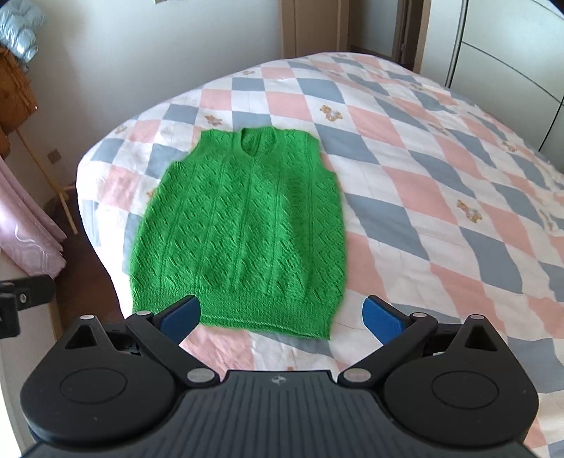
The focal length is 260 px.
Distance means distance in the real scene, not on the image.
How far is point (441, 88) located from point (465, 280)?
3.222ft

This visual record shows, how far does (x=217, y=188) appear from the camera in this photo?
53.7 centimetres

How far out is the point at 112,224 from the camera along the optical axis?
48.1cm

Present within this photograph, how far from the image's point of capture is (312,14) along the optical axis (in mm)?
1508

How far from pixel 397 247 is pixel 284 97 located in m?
0.591

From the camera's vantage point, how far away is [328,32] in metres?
1.724

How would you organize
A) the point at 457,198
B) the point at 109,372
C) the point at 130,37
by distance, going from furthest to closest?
the point at 130,37
the point at 457,198
the point at 109,372

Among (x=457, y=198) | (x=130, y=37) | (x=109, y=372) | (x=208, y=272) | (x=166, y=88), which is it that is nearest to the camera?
(x=109, y=372)

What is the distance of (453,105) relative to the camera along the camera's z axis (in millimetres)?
810

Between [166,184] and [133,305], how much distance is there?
10.73 inches

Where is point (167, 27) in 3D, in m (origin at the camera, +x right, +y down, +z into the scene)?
(-0.711, -1.324, 1.134)

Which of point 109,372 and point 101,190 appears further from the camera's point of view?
point 101,190

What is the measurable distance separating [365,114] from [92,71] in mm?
1555

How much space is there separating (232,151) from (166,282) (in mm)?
365

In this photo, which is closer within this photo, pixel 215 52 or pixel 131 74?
pixel 131 74

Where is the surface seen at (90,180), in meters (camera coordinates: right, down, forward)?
(-0.535, -0.163, 0.583)

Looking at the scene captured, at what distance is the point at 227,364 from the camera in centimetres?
34.5

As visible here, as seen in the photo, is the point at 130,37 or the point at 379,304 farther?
the point at 130,37

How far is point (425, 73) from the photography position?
1.524 meters

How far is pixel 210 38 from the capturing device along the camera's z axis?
1.372 m

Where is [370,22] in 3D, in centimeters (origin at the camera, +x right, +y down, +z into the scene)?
(107.3, -259.2, 222.2)

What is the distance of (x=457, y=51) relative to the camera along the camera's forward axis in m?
1.185

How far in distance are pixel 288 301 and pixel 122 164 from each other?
1.871ft
